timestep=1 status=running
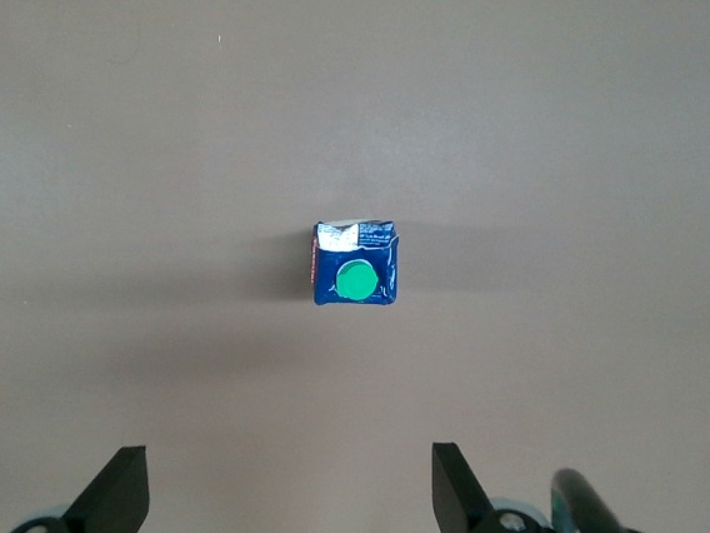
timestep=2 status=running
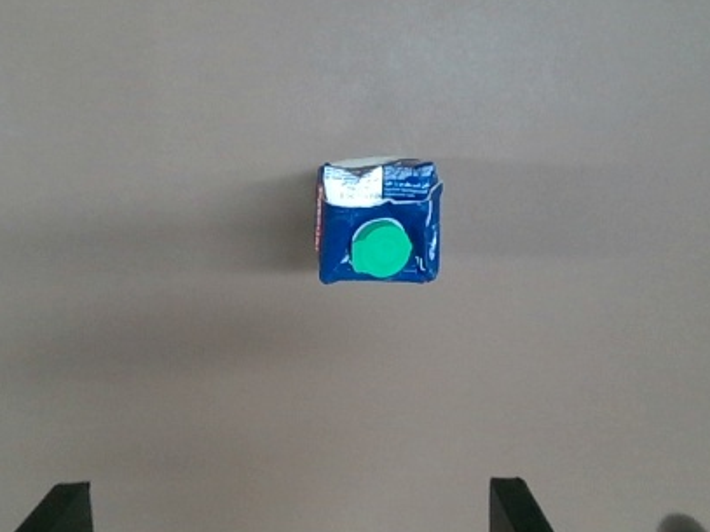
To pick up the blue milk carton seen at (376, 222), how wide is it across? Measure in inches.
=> 2.8
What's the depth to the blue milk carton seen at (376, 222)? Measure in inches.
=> 14.9
